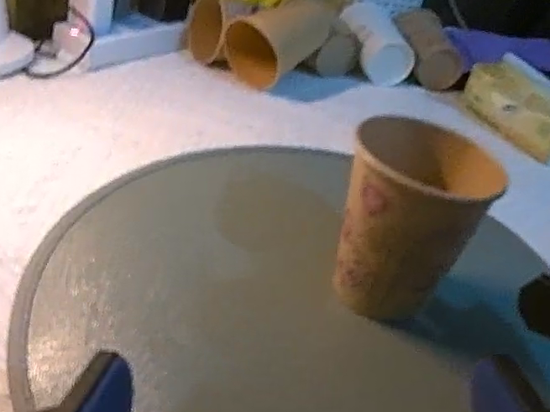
Input: If this photo were printed on thin paper, held up to a light and viewed from the back, on which side would the brown paper cup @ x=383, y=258 be: left or right?
Output: Left.
Input: In the picture, is moving to the brown paper cup from the centre a move away from or towards the left edge?
Output: Away from.
